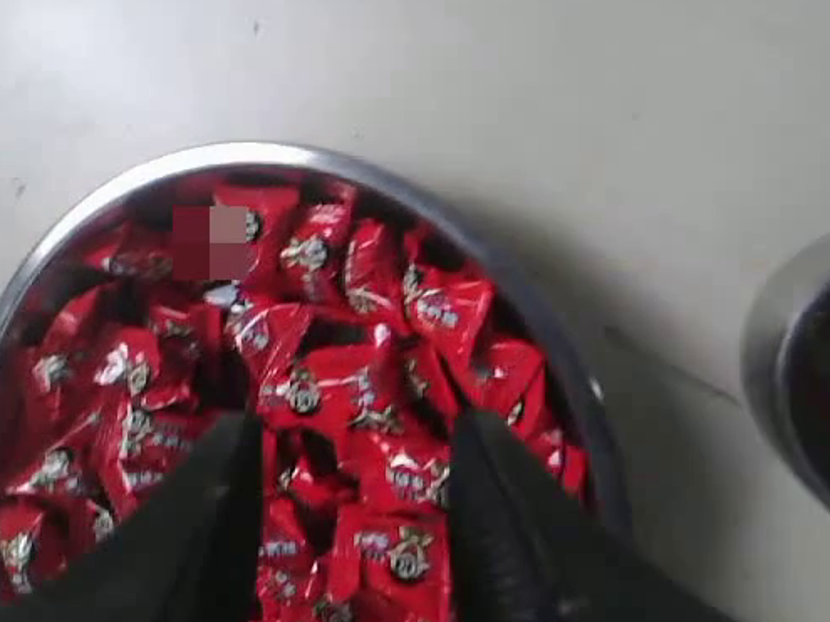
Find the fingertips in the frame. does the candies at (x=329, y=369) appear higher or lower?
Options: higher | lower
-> higher
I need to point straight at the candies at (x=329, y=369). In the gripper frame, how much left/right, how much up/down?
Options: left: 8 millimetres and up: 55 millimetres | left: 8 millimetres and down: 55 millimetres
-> left: 8 millimetres and down: 55 millimetres
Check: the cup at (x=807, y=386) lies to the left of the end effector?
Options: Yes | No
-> No
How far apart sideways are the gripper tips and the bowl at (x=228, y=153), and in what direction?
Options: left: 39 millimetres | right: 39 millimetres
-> left: 39 millimetres
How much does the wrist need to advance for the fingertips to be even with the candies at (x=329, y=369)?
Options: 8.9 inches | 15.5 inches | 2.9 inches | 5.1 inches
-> 5.1 inches
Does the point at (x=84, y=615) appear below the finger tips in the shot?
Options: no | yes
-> yes
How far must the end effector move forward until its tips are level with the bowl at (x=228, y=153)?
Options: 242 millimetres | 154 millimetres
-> 154 millimetres
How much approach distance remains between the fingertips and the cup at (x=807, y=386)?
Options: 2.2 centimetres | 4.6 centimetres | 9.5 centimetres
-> 4.6 centimetres
